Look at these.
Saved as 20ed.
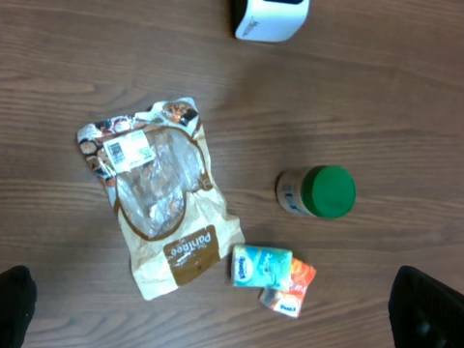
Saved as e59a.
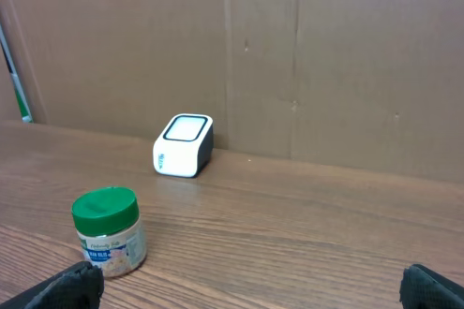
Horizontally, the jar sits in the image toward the left.
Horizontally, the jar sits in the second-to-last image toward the right.
